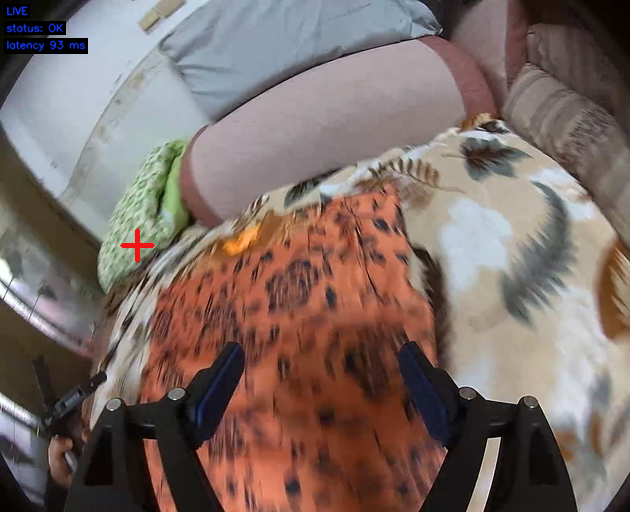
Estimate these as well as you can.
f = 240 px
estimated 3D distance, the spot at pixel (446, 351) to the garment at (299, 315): 166 millimetres.
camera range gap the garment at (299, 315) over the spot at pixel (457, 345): 79 millimetres.
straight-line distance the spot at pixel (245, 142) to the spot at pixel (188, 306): 345 millimetres.
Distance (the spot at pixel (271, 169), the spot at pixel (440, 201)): 331 millimetres.
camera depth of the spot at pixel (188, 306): 392 millimetres.
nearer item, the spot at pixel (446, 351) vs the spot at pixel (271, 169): The spot at pixel (446, 351).
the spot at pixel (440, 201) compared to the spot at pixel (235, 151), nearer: The spot at pixel (440, 201).
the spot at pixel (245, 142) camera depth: 432 millimetres.
